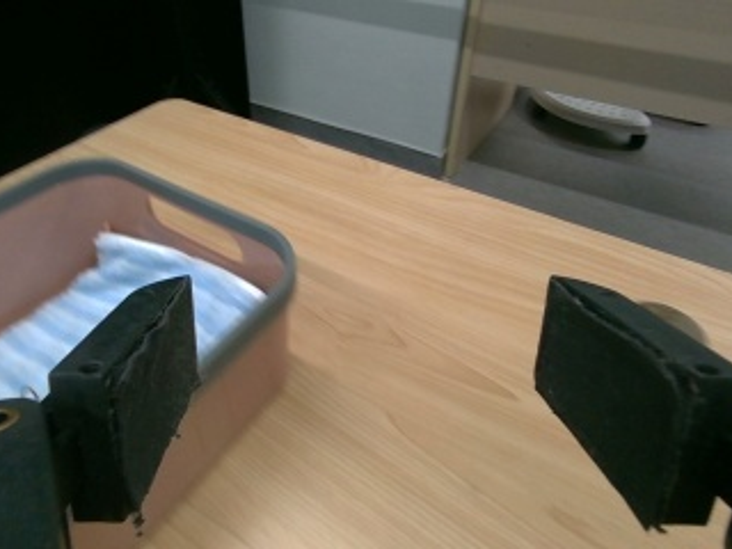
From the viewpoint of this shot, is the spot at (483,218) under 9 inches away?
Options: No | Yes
No

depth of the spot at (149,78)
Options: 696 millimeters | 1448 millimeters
1448 millimeters

